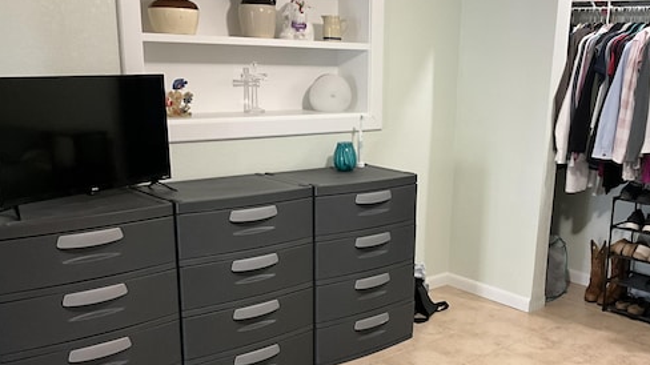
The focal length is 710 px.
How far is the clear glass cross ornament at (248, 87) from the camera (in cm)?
347.9
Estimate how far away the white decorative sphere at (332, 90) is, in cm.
365.2
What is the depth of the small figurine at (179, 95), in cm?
319.1
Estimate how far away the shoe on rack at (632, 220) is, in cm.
397.9
